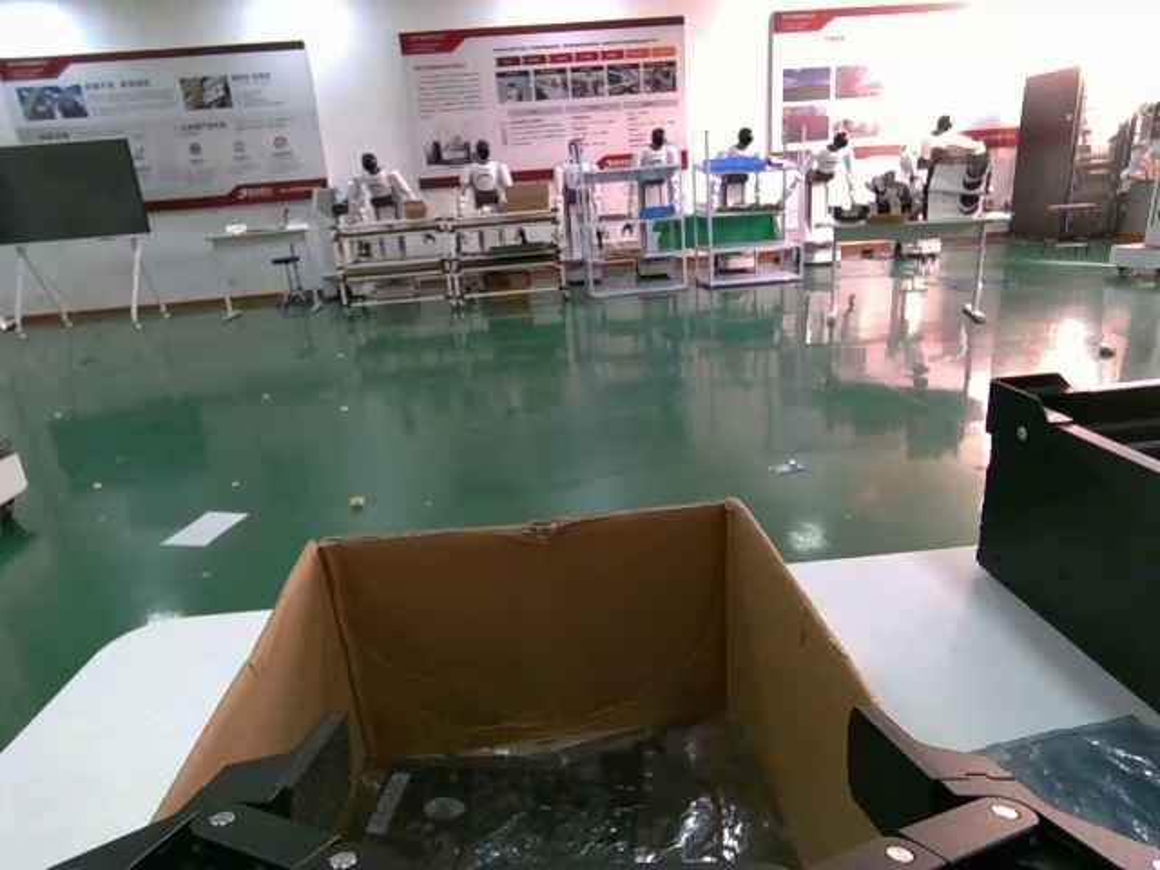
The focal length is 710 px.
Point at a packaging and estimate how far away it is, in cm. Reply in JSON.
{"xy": [473, 638], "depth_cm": 41.7}
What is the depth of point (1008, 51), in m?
6.791
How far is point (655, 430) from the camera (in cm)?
349.9
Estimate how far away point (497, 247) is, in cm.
653.7
